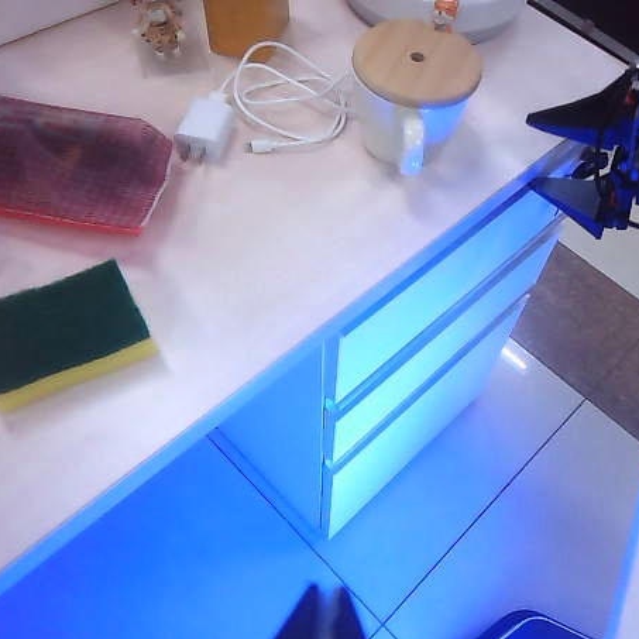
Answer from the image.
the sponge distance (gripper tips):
14.8 inches
